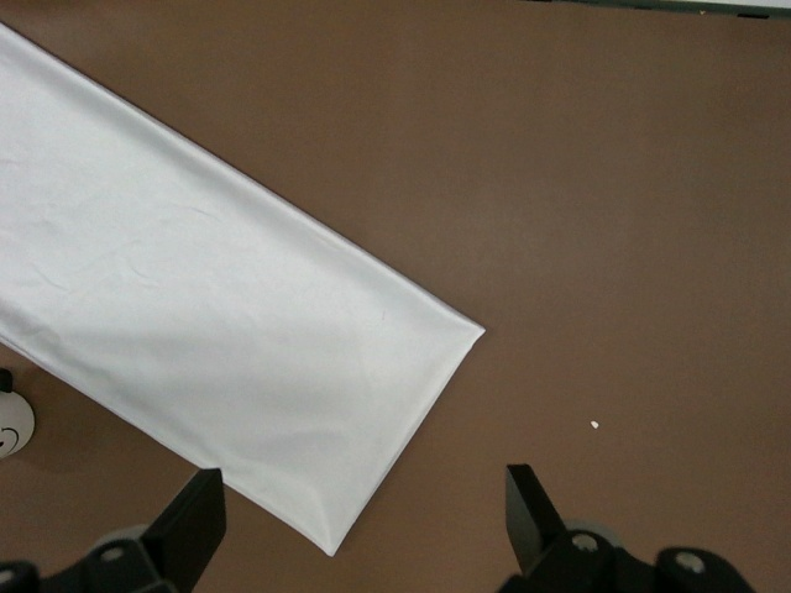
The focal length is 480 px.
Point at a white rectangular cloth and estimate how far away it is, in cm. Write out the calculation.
Position in the image: (166, 284)
Edges: (97, 400), (243, 176)
Size in the image = √((243 - 97)² + (400 - 176)²) = 267 px
Physical size ≈ 34.7 cm
Distance from the camera = focal length × physical size / size in the image = 480 × 34.7 / 267 = 62.4 cm
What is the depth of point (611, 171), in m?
0.60
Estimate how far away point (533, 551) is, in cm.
11.9
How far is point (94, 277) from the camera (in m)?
0.61
